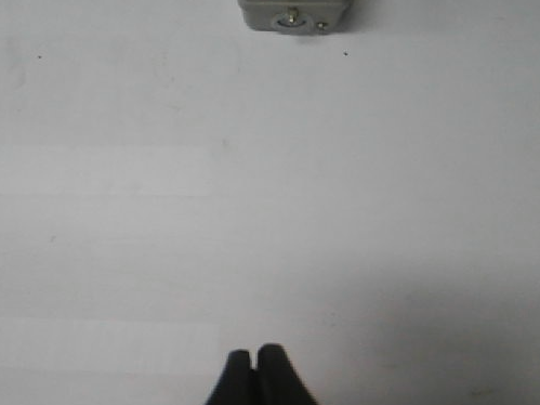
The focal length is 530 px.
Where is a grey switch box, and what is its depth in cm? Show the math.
Pixel: (294, 15)
Opposite edges: (244, 15), (341, 15)
Span in pixels = 341 - 244 = 97 px
Actual span ≈ 5.4 cm
Distance from the camera = focal length · actual span / span in pixels = 530 · 5.4 / 97 = 29.5 cm
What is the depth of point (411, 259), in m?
0.307
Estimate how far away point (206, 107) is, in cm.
32.0
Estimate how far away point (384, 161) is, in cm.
31.2
